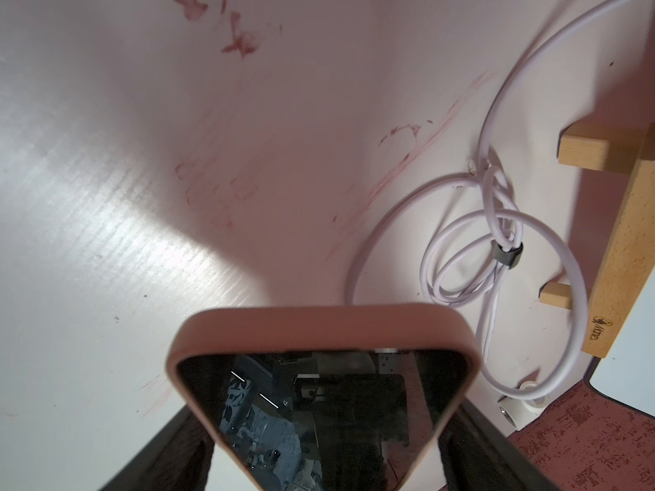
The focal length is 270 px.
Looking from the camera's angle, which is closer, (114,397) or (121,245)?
(121,245)

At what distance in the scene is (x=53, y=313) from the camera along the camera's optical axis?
0.351ft

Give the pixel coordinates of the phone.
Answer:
(319, 403)

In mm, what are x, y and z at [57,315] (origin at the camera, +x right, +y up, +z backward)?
(-106, -26, -108)

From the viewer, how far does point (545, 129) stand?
0.507ft

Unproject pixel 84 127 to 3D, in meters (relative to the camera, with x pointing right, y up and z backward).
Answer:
(-0.073, 0.033, -0.082)

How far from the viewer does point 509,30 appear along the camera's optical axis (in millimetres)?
116

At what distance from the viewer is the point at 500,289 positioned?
23.4 cm

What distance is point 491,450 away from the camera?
0.07 meters

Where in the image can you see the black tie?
(506, 255)

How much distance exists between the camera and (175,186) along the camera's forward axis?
9.9cm

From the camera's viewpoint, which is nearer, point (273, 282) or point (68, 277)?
point (68, 277)

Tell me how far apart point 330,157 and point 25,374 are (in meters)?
0.15

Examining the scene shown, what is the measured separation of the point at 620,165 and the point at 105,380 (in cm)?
28.4

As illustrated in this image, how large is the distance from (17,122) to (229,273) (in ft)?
0.26

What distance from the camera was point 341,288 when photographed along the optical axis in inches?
6.28

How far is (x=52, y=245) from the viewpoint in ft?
0.31

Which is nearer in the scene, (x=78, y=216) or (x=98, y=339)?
(x=78, y=216)

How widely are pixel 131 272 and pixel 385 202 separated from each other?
0.380ft
